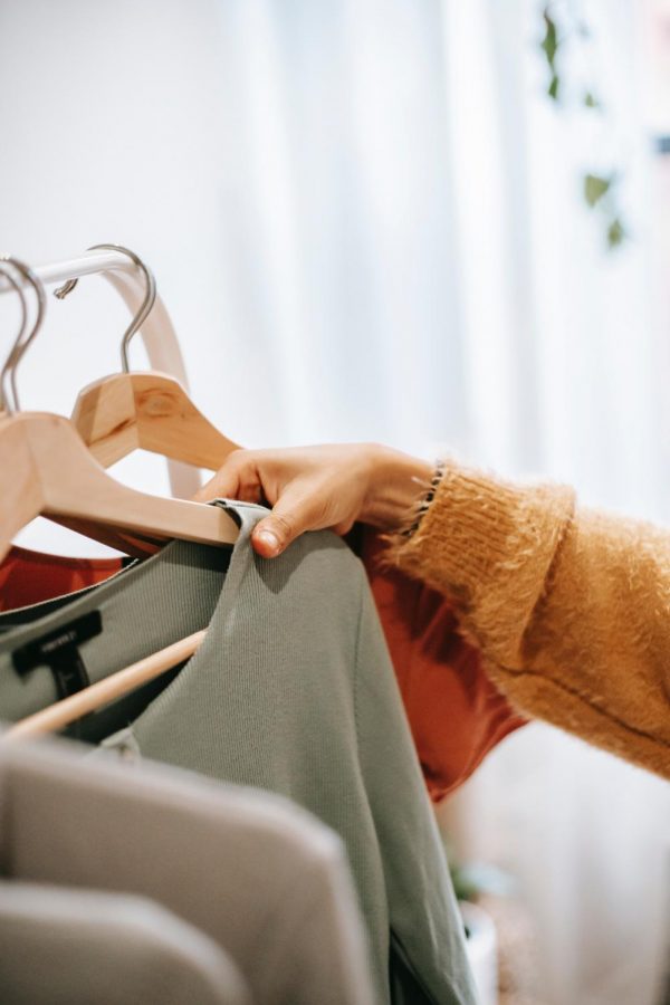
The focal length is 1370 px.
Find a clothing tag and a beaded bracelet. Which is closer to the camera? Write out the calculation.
Clothing tag: at (61, 653), depth ≈ 78.2 cm
Beaded bracelet: at (426, 499), depth ≈ 94.2 cm
Comparison: 78.2 < 94.2
Answer: clothing tag
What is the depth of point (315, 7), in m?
1.271
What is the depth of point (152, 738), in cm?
79.7
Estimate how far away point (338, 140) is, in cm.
129.8
